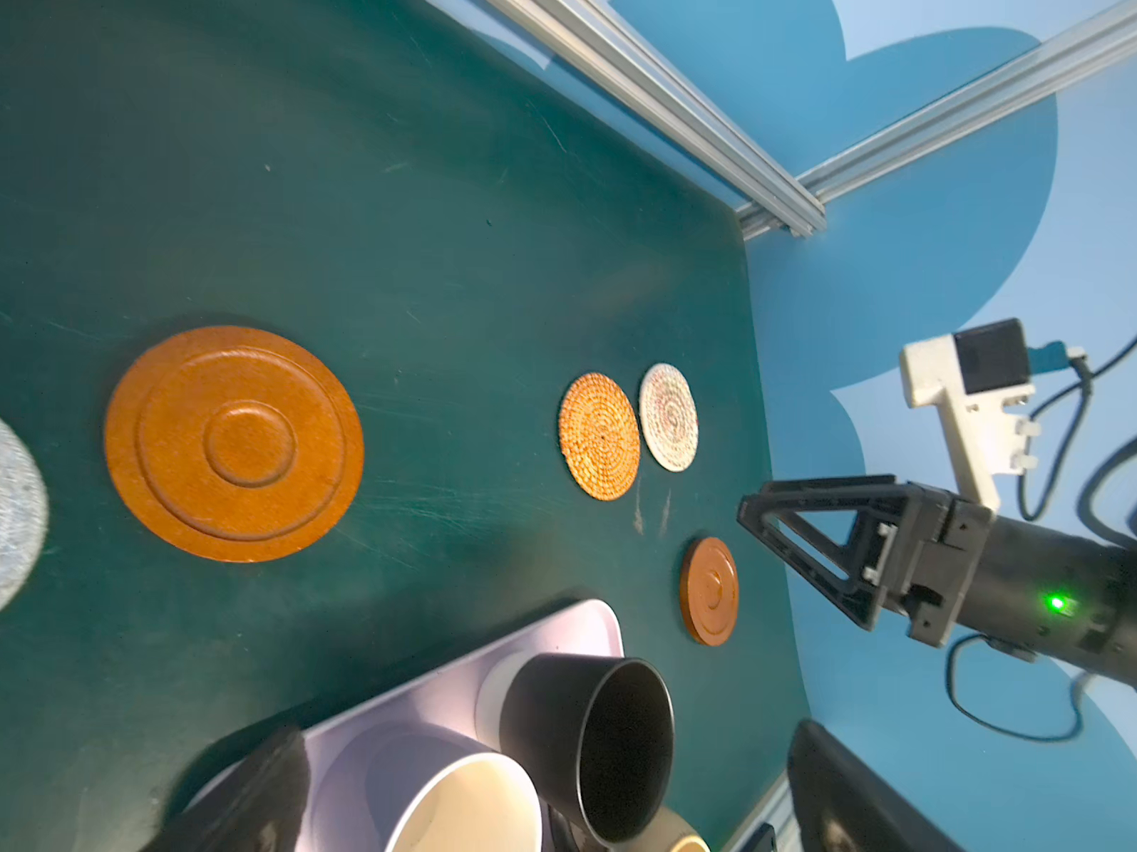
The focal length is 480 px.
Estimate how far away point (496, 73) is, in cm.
38.3
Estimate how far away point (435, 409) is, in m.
0.316
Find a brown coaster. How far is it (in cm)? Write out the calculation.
Position in the image: (232, 417)
Opposite edges: (234, 327), (234, 561)
Apparent size = 561 - 327 = 234 px
True size ≈ 10.7 cm
Distance = focal length × true size / apparent size = 480 × 10.7 / 234 = 21.9 cm
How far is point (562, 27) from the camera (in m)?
0.337
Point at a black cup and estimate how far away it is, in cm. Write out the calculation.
Position in the image: (602, 764)
Opposite edges: (500, 744), (672, 755)
Apparent size = √((672 - 500)² + (755 - 744)²) = 172 px
True size ≈ 10.3 cm
Distance = focal length × true size / apparent size = 480 × 10.3 / 172 = 28.7 cm
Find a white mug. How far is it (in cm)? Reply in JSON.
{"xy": [417, 788], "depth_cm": 19.9}
